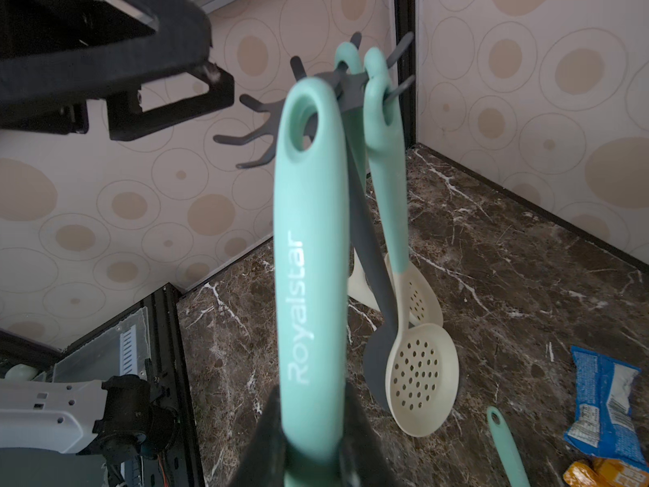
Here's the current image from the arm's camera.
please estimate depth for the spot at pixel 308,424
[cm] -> 6.9cm
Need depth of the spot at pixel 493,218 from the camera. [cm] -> 54.3cm
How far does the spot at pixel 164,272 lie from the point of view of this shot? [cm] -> 63.5cm
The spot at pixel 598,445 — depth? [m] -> 0.309m
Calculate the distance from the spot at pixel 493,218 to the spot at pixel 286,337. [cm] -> 58.5cm
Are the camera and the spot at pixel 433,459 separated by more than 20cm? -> yep
